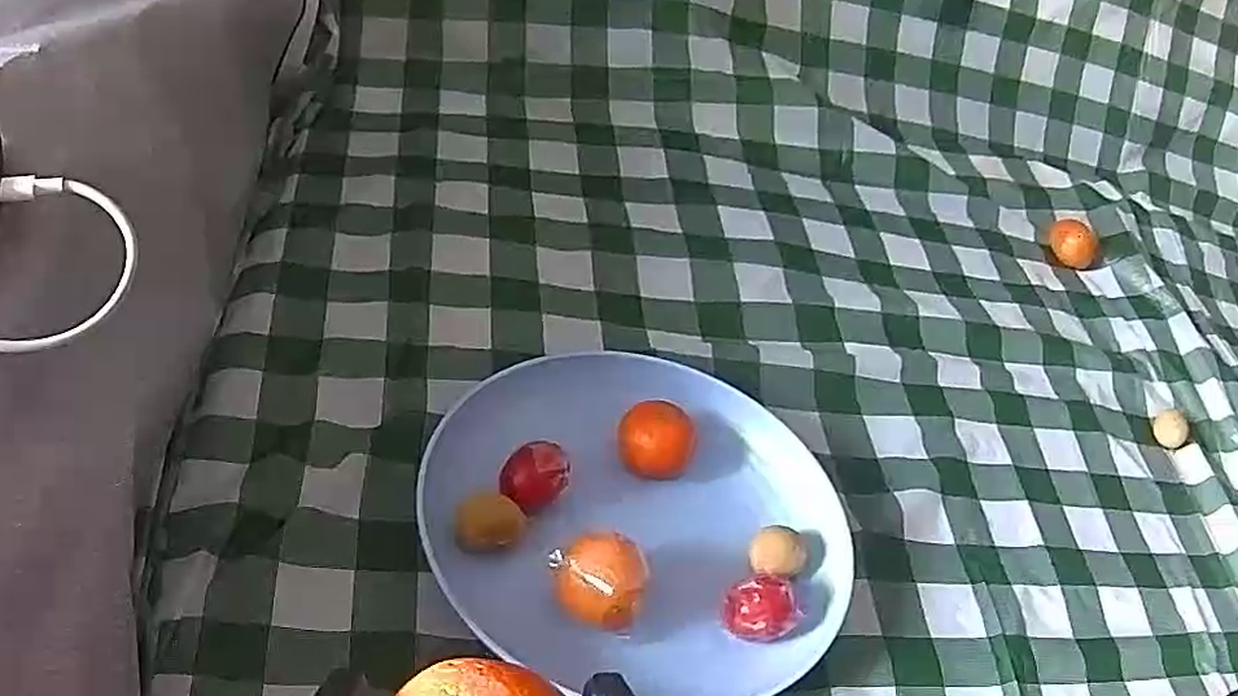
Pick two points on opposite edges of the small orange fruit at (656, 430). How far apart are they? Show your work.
True size ≈ 3.7 cm
Opposite edges: (656, 399), (656, 478)
Size in the image = 478 - 399 = 79 px
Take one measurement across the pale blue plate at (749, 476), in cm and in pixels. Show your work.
True size ≈ 19.7 cm
Opposite edges: (441, 422), (829, 642)
Size in the image = sqrt((829 - 441)^2 + (642 - 422)^2) = 446 px
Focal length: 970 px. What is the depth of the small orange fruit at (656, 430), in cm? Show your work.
Distance = focal length * true size / size in the image = 970 * 3.7 / 79 = 45.4 cm
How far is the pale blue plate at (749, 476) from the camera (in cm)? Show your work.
Distance = focal length * true size / size in the image = 970 * 19.7 / 446 = 42.8 cm
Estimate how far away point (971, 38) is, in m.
0.66
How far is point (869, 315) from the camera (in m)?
0.56
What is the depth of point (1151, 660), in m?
0.41
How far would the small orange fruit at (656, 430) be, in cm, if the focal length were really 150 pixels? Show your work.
Distance = focal length * true size / size in the image = 150 * 3.7 / 79 = 7.0 cm
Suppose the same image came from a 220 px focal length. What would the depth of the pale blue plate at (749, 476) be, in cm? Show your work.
Distance = focal length * true size / size in the image = 220 * 19.7 / 446 = 9.7 cm
